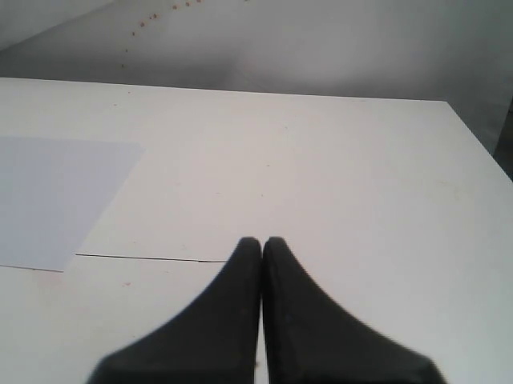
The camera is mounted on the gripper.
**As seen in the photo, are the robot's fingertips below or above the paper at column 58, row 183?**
below

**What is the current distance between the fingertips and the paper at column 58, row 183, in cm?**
38.5 centimetres

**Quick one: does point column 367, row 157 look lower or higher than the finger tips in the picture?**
higher

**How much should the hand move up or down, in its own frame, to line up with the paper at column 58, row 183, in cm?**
down by 8.7 centimetres

